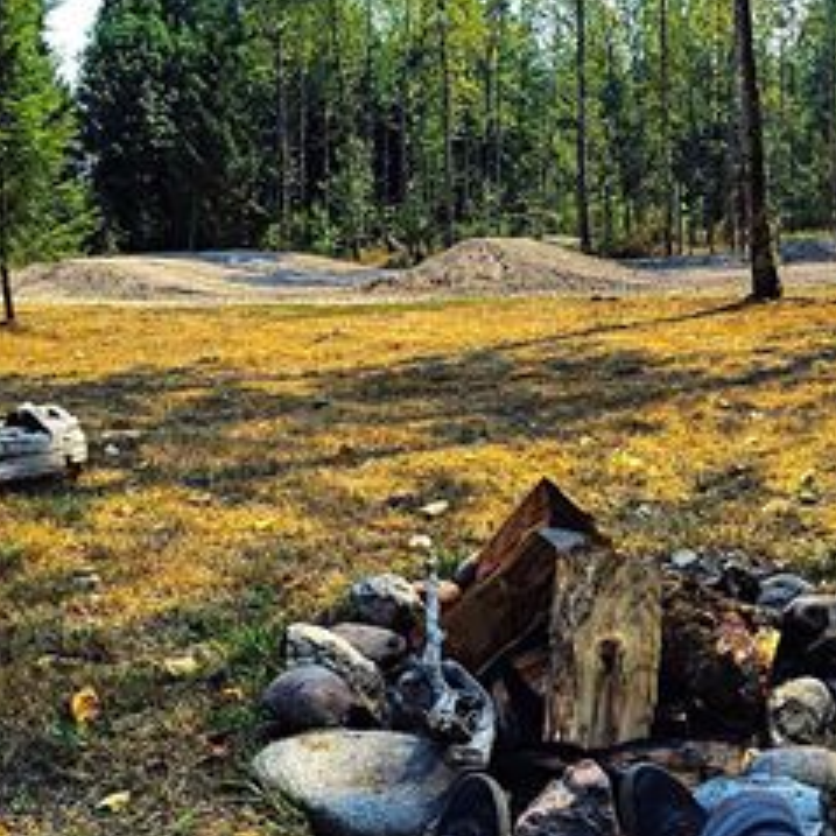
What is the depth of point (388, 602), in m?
4.477
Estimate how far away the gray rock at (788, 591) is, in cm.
456.6
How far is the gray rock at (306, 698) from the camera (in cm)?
367.2
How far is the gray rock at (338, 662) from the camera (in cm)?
395.8
